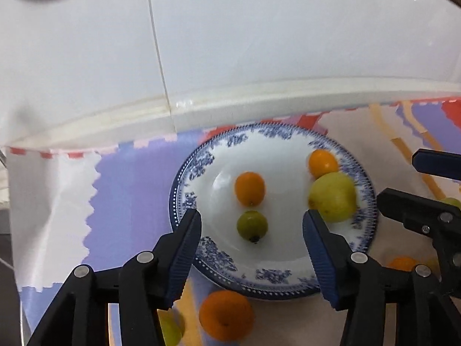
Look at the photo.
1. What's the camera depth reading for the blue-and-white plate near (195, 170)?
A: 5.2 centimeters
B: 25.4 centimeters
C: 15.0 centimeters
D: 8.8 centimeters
B
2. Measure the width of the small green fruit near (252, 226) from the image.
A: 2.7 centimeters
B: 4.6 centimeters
A
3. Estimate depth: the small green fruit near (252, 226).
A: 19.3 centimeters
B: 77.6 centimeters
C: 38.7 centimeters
A
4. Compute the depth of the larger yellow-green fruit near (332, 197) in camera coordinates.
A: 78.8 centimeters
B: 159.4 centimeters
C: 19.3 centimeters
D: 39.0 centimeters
C
